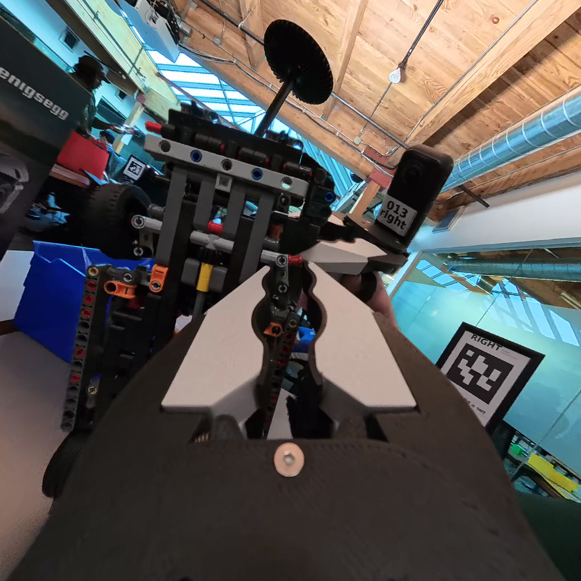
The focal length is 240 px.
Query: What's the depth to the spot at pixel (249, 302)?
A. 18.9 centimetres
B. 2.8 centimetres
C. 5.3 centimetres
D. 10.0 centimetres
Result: D
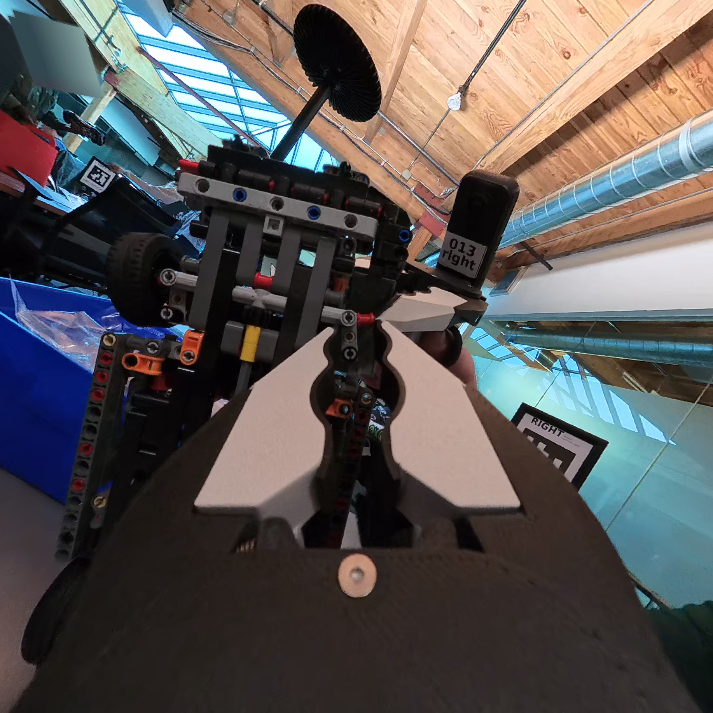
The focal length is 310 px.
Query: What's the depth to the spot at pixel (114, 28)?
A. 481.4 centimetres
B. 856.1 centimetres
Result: A
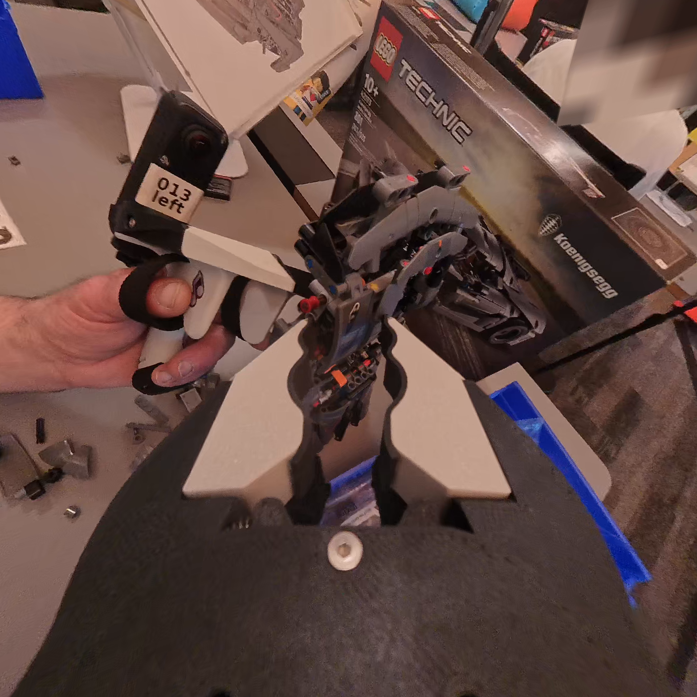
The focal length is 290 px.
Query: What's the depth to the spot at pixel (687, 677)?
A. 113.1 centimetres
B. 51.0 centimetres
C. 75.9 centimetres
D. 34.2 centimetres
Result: A
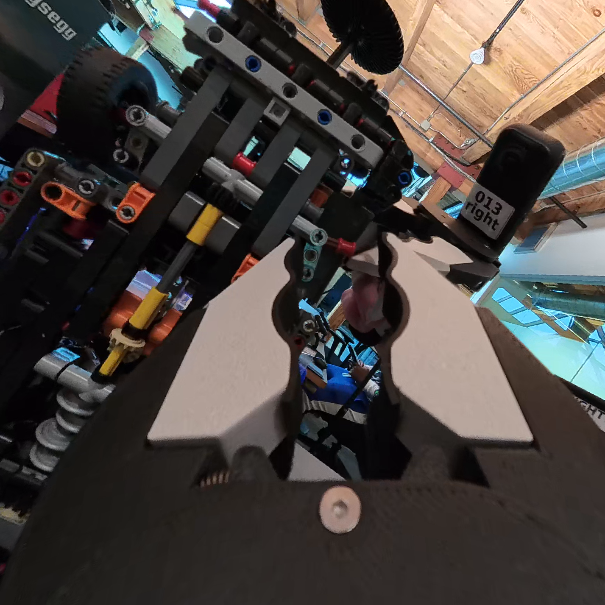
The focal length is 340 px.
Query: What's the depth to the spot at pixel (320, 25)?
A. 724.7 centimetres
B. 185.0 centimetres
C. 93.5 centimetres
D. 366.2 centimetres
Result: D
